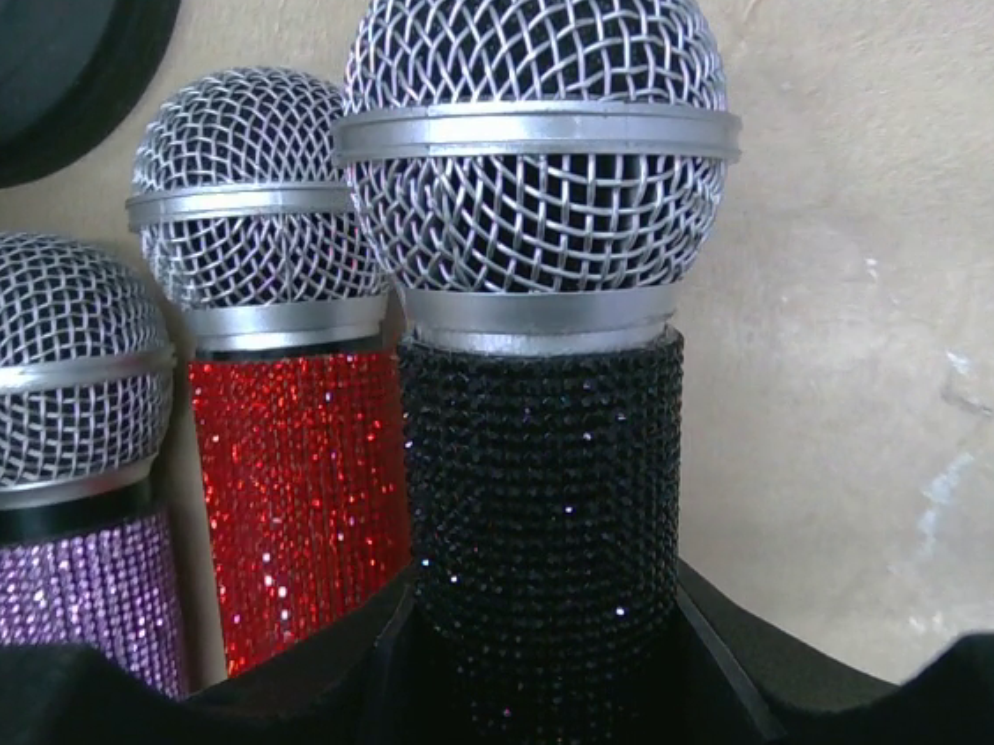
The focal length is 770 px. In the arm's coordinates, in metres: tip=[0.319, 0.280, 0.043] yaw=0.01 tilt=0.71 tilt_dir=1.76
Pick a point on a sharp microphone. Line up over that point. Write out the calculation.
Sharp microphone: pixel (27, 351)
Spot straight below the gripper: (549, 565)
Gap right in the image ≈ -0.093 m
Gap up in the image ≈ 0.041 m
Image right, in the arm's axes = (cos(yaw), sin(yaw)) = (cos(0.01), sin(0.01)) = (1.000, 0.010)
Image up, in the arm's axes = (-sin(yaw), cos(yaw)) = (-0.010, 1.000)
Move = gap right · image right + gap up · image up = -0.093 · (1.000, 0.010) + 0.041 · (-0.010, 1.000) = (-0.093, 0.040) m
Goal = tip + move = (0.319, 0.280) + (-0.093, 0.040) = (0.226, 0.320) m
Distance to move = √((-0.093)² + 0.040²) = 0.101 m
Lined up before the move (within 0.02 m)? 0.101 ≥ 0.02, so no
